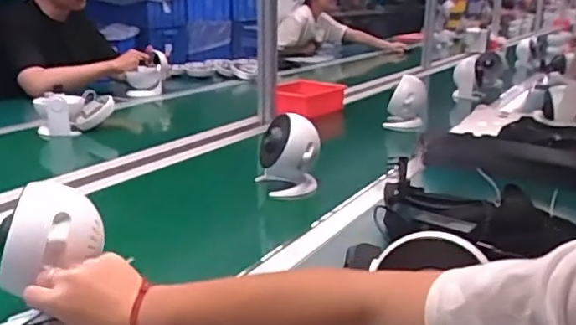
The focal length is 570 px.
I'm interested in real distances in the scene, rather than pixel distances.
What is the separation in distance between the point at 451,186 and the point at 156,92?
1121 mm

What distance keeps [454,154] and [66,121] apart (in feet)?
2.953

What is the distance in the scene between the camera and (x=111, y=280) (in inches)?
20.52

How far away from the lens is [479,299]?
0.331m

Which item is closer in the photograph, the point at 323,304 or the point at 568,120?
the point at 323,304

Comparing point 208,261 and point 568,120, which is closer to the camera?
point 208,261

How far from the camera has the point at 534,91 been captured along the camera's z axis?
2.220 meters

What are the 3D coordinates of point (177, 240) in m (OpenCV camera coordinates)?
(-0.212, 0.151, 1.104)

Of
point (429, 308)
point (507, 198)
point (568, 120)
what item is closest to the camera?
point (429, 308)

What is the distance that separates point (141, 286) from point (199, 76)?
1802 mm

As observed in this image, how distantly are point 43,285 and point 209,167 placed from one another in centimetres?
68.9

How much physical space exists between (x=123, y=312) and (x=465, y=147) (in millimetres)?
877

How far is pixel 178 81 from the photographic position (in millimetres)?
2181

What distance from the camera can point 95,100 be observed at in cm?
144.3

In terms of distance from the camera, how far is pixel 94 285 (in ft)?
1.651

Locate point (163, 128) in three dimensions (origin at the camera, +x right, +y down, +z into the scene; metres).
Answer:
(-0.434, -0.118, 2.000)

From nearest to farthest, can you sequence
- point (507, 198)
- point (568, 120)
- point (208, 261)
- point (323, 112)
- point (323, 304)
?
point (323, 304), point (507, 198), point (208, 261), point (568, 120), point (323, 112)

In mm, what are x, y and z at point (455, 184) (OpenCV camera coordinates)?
(320, 43, 1099)

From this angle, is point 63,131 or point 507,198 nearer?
point 507,198

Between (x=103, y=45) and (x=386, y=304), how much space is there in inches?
84.37

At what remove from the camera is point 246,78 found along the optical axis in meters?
2.291

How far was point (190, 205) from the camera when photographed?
113.5 centimetres

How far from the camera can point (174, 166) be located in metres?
1.159
